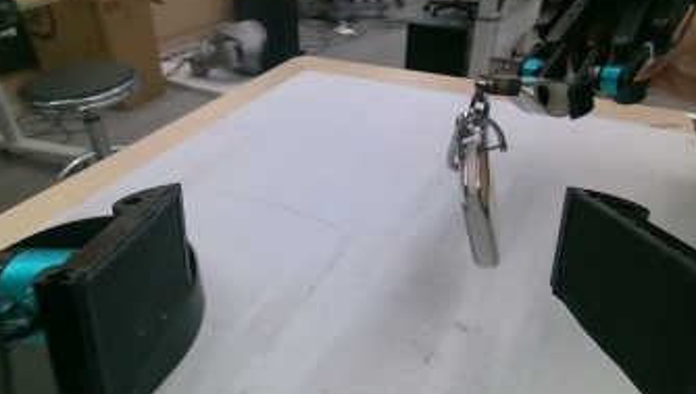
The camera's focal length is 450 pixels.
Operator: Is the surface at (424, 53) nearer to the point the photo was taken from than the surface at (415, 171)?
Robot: no
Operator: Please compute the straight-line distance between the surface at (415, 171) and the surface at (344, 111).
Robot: 0.5 ft
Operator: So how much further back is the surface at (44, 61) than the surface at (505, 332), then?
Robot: 6.2 ft
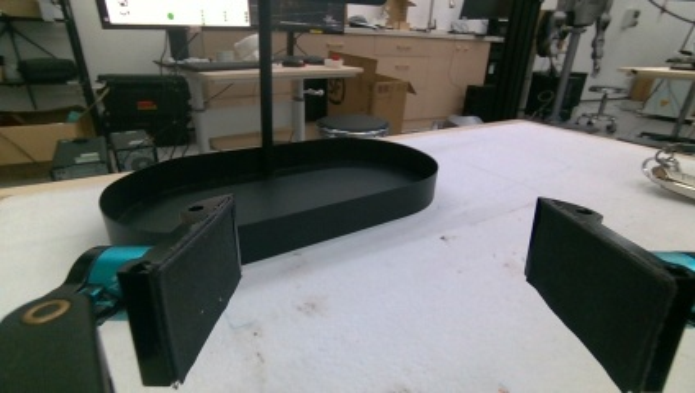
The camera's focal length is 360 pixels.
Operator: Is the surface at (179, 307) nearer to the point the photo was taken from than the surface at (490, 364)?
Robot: yes
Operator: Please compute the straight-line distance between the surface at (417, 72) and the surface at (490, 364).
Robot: 10.7 ft
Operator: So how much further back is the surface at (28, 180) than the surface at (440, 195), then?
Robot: 4.8 ft
